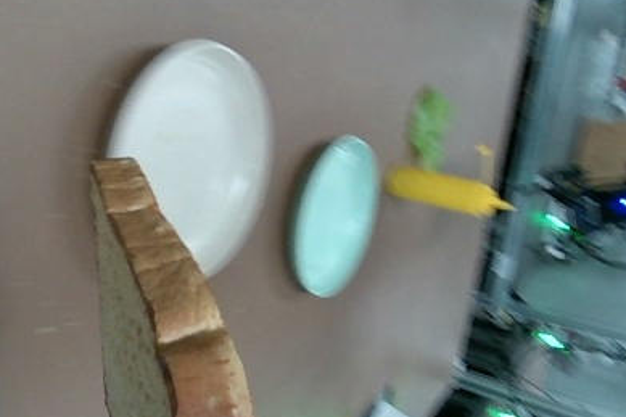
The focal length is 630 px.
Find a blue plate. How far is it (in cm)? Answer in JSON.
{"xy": [333, 222], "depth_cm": 82.1}
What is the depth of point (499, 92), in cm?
147.8
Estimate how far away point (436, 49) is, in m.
1.02
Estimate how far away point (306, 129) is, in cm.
71.2
